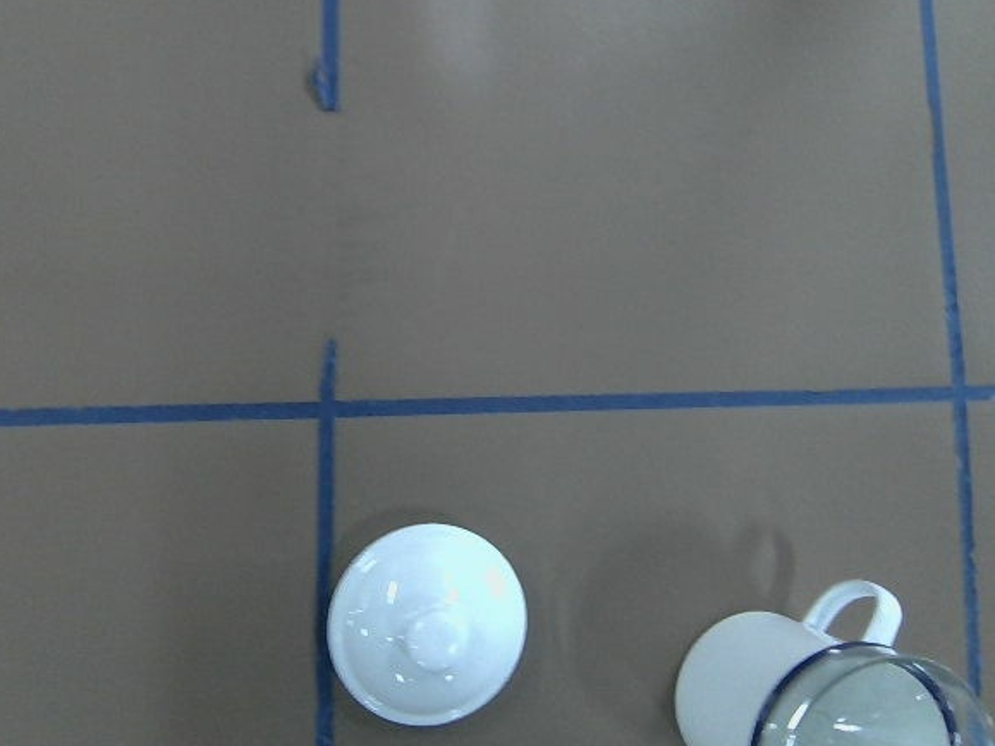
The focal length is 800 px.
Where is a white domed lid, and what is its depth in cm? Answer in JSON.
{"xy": [428, 609], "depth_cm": 40.7}
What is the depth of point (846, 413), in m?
0.494
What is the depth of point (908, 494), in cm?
49.6
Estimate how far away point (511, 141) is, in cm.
47.9
